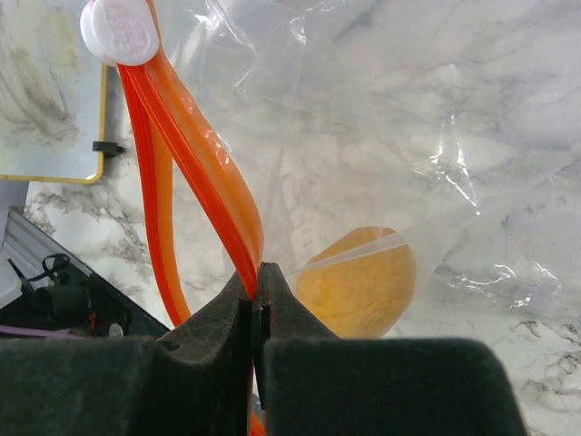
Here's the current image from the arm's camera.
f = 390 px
Q1. How distant is the surface at (333, 123) from the surface at (301, 113), in millimetres? Tell me briefly.
A1. ~37 mm

Q2. Need depth of the surface at (333, 123) from the camera. Answer in millimetres. Tell me briefly.
A2. The depth is 365 mm.

Q3. What distance separates the surface at (466, 273) from the camera, in millimetres? Tell me briefly.
A3. Around 304 mm.

Q4. Not the pixel distance, the real one: how far is the surface at (369, 41) from the surface at (35, 81), in millimetres? Tell me briefly.
A4. Roughly 425 mm.

